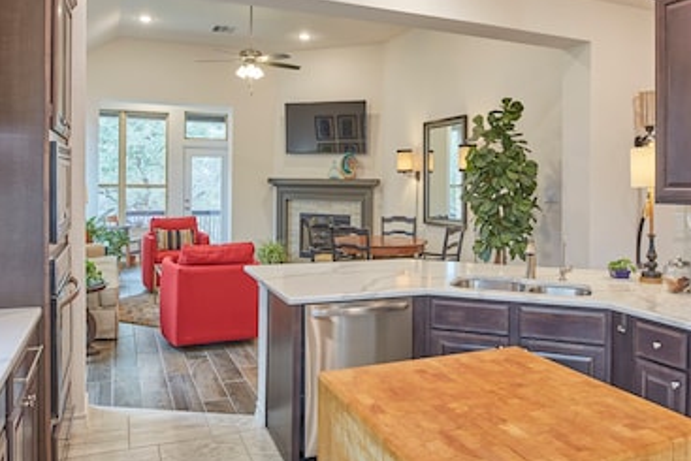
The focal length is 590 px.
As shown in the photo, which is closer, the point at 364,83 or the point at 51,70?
the point at 51,70

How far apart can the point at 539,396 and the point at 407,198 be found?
6.51 meters

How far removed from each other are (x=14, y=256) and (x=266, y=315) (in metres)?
1.43

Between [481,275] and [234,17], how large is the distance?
514 cm

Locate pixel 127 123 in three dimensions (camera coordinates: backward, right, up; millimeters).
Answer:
(-9599, -3567, 1776)

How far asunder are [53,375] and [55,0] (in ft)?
5.55

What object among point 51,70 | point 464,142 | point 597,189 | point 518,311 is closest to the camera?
point 51,70

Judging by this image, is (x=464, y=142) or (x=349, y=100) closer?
(x=464, y=142)

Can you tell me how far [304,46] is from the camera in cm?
892

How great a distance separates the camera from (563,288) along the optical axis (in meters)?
3.30

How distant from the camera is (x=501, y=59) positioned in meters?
6.18

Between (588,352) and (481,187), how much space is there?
2207 millimetres

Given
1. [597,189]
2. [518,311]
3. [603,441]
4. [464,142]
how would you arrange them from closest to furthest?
[603,441], [518,311], [597,189], [464,142]

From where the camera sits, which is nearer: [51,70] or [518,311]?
[51,70]

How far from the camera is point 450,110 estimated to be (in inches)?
278

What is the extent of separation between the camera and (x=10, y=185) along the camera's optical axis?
2.50 m

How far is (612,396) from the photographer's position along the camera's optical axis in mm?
1693

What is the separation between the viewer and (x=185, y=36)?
8.29 m

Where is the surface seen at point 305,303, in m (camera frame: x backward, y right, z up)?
(-2.96, -0.19, -0.35)

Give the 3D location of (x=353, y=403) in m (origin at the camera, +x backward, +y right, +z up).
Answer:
(-1.65, 0.02, -0.47)

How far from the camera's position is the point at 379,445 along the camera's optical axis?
1441 mm

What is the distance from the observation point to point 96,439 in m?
3.44

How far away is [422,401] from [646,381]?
5.05 ft
